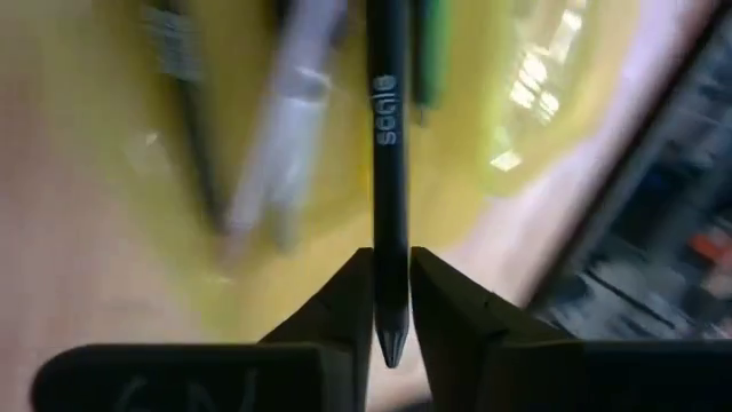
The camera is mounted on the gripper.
What translation, sideways and vertical only, points the jaws at the black pen seen at (x=387, y=172)?
Left: 0.005m, up: 0.030m.
